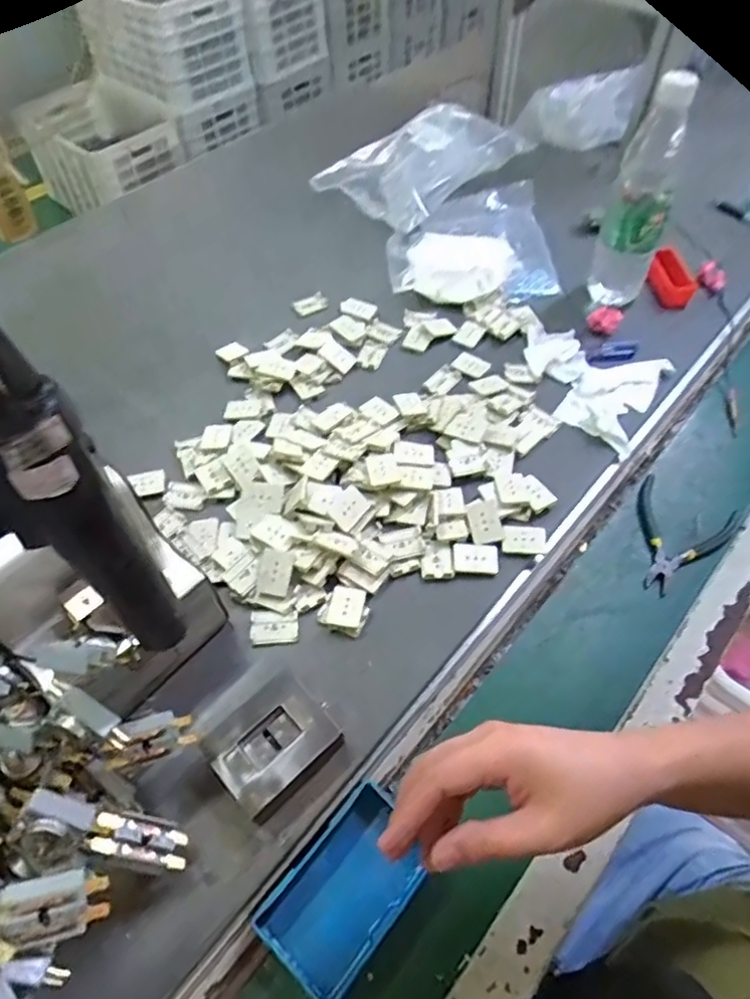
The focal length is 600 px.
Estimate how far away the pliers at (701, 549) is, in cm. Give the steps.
Opposite edges: (643, 587), (742, 513)
Real span across the view: about 11.8 cm
Span in pixels = sqrt((742 - 643)^2 + (587 - 513)^2) = 124 px
Distance from the camera = focal length * real span / span in pixels = 600 * 11.8 / 124 = 57.1 cm
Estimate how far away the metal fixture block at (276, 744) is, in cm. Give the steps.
Opposite edges: (218, 779), (309, 693)
Real span across the view: about 9.0 cm
Span in pixels = sqrt((309 - 218)^2 + (779 - 693)^2) = 125 px
Distance from the camera = focal length * real span / span in pixels = 600 * 9.0 / 125 = 43.2 cm
